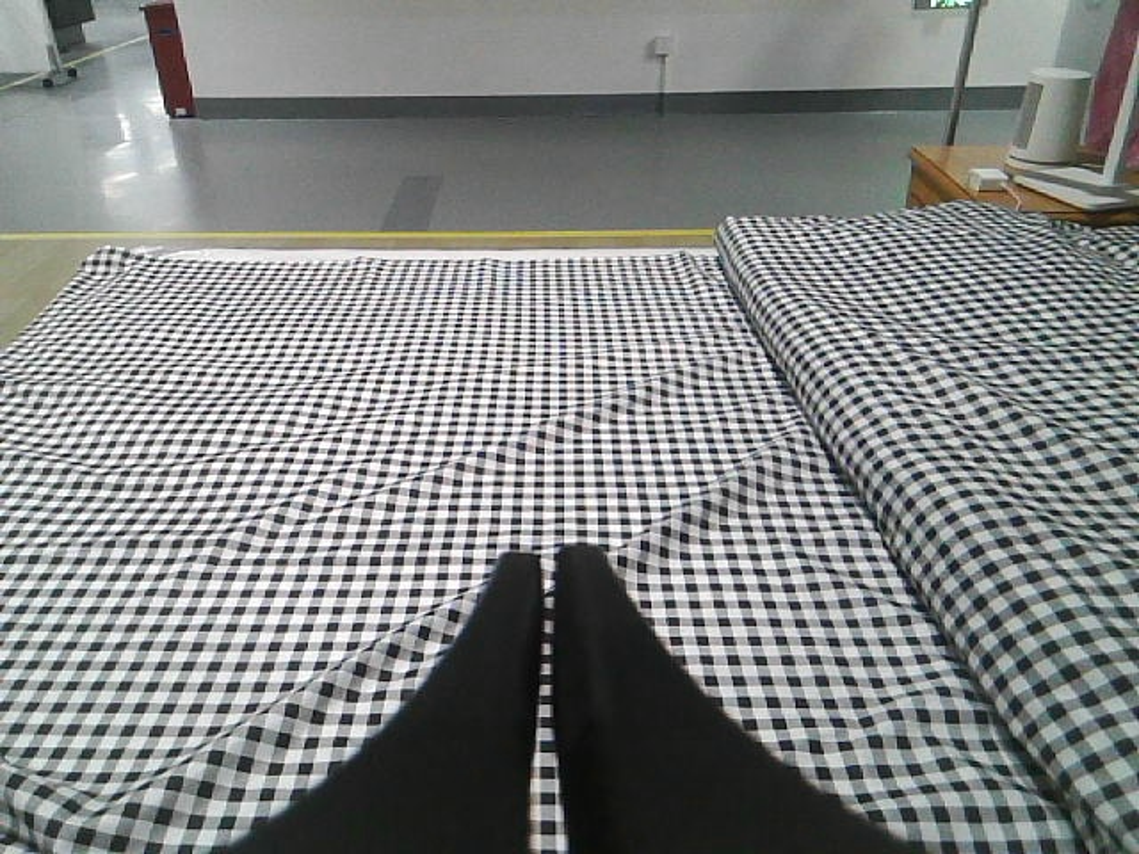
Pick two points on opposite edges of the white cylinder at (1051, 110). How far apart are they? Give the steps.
True size: about 18.5 cm
Edge pixels: (1040, 162), (1061, 68)
Apparent size = sqrt((1061 - 1040)^2 + (162 - 68)^2) = 96 px
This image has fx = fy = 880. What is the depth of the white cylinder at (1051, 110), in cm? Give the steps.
Distance from the camera = focal length * true size / apparent size = 880 * 18.5 / 96 = 169.6 cm
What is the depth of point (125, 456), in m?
0.95
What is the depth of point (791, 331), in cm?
106.0
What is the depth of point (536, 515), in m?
0.85
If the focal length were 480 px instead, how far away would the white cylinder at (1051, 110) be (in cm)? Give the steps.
Distance from the camera = focal length * true size / apparent size = 480 * 18.5 / 96 = 92.5 cm
